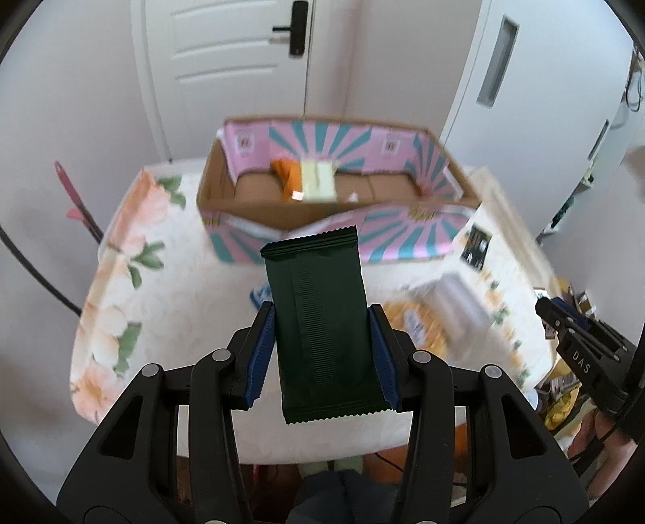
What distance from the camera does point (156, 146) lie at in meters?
1.03

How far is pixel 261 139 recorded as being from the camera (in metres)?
0.33

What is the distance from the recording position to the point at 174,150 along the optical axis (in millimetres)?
1095

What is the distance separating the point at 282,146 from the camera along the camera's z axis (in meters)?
0.34

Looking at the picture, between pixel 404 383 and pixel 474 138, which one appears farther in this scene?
pixel 474 138

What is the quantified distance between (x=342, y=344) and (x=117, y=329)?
11.12 inches

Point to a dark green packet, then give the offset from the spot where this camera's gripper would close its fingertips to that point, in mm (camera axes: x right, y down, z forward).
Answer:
(321,318), offset (-1, -2, -21)

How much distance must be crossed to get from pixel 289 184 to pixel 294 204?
3.97 inches

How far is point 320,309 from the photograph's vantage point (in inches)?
4.38

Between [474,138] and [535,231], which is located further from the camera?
[535,231]

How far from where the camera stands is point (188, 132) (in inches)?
40.80

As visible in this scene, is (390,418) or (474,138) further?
(474,138)

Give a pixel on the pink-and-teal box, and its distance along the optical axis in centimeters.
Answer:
[403,236], 28.1 centimeters

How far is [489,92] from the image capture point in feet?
1.05

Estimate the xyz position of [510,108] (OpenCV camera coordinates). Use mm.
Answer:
(385, -282, 340)

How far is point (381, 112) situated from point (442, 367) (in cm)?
76.0

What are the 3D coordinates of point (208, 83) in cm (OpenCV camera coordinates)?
(-52.3, -73.6, 86.2)

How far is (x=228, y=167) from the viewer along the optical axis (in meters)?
0.30

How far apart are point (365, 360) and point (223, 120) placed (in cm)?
125.2
